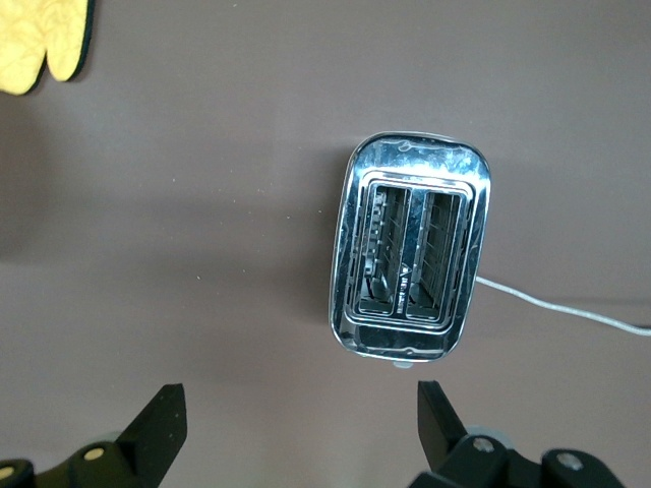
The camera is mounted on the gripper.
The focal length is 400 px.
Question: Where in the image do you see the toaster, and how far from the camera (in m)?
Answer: column 410, row 249, 0.418 m

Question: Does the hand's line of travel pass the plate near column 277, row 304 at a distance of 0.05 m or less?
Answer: The camera can't see the plate from here.

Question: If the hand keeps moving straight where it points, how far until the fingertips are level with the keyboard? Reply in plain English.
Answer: The camera can't see the keyboard from here.

